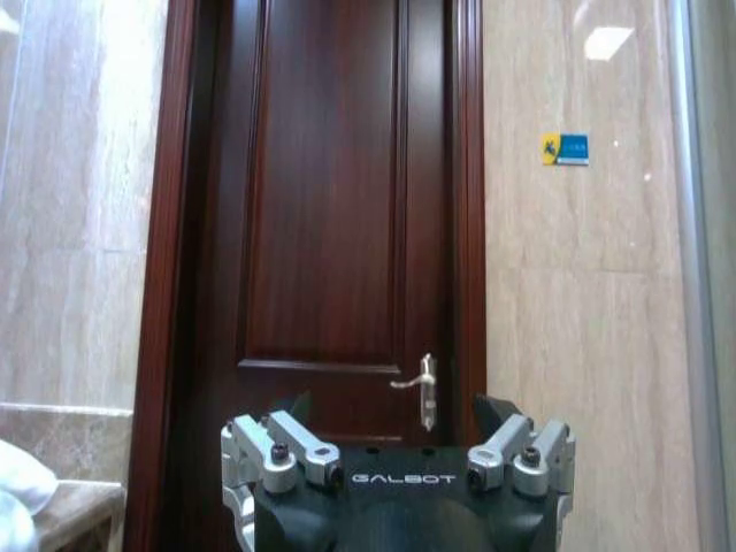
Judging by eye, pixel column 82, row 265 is 34.6 in from the camera.
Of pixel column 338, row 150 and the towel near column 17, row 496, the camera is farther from pixel column 338, row 150.
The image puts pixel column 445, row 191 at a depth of 39.0 in.
